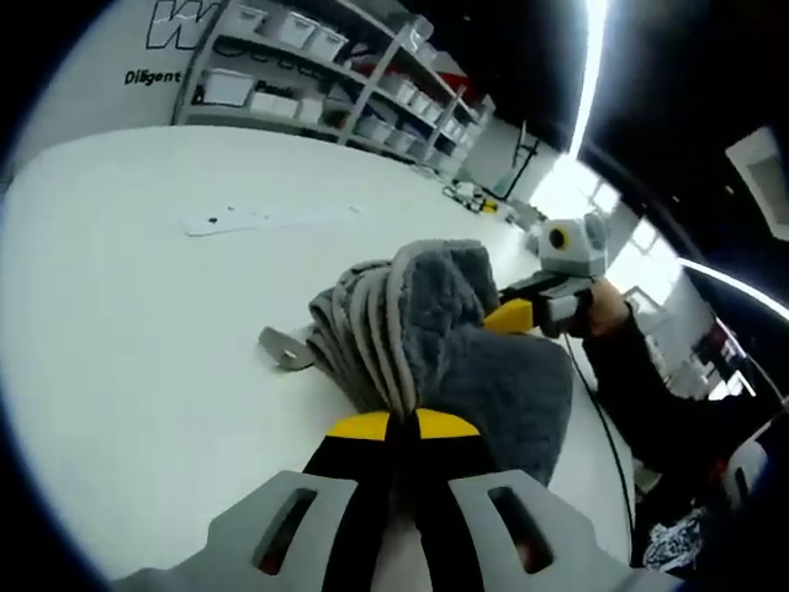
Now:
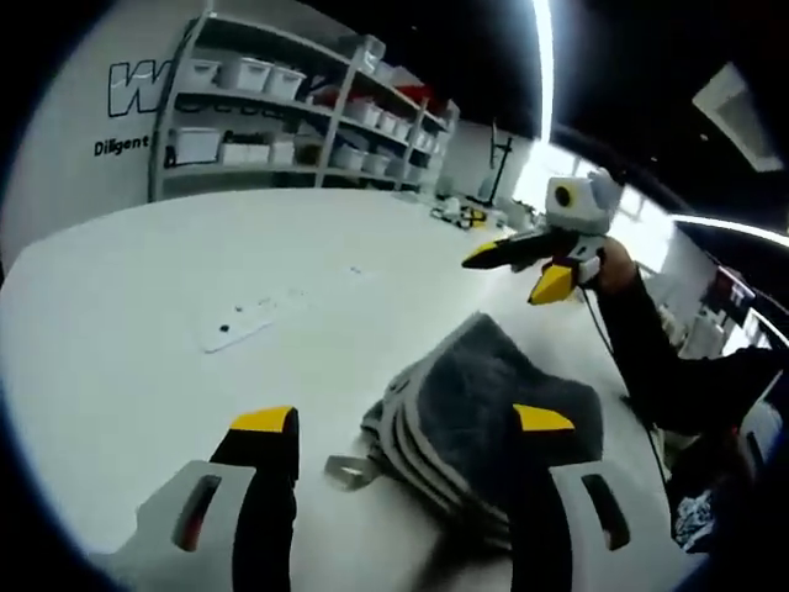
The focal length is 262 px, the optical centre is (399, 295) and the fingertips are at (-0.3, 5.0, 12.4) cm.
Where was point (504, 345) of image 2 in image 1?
[487, 287]
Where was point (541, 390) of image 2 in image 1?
[512, 339]
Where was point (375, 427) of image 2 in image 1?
[322, 307]
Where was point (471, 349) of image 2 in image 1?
[458, 268]
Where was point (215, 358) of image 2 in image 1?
[196, 242]
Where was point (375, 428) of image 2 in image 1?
[322, 308]
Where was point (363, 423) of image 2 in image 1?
[311, 303]
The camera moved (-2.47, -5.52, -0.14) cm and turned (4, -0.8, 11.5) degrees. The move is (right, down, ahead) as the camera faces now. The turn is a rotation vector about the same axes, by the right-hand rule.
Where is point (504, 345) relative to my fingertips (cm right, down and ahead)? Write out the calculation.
Match in image 1: (487, 287)
Lens distortion: too large to triangulate
Depth by eye ≈ 21.8 cm
Right of the camera ≈ 9.4 cm
Down from the camera ≈ 4.5 cm
From the fingertips = (right, down, depth) - fingertips = (9.4, 4.5, 21.8) - (-0.3, 5.0, 12.4) = (9.7, -0.5, 9.4) cm
Would closing now pinch that exact spot? no
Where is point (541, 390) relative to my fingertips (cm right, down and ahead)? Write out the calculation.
Match in image 1: (512, 339)
Lens distortion: too large to triangulate
Depth by eye ≈ 19.2 cm
Right of the camera ≈ 12.4 cm
Down from the camera ≈ 8.2 cm
From the fingertips = (right, down, depth) - fingertips = (12.4, 8.2, 19.2) - (-0.3, 5.0, 12.4) = (12.7, 3.2, 6.8) cm
Would closing now pinch that exact spot? no
